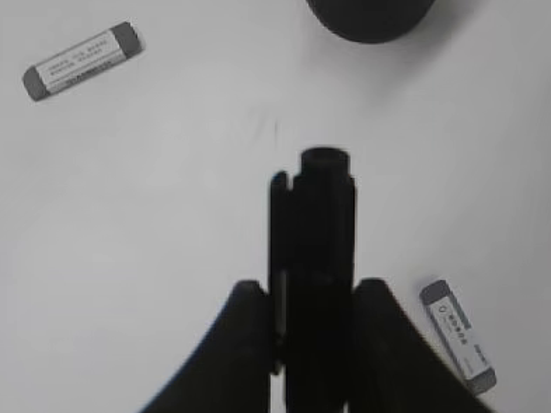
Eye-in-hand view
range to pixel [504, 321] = 38 centimeters
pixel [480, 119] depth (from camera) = 38 centimeters
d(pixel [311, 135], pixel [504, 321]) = 15 centimeters
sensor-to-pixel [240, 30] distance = 38 centimeters
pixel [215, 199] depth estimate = 38 centimeters
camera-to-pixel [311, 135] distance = 38 centimeters
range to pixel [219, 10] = 39 centimeters
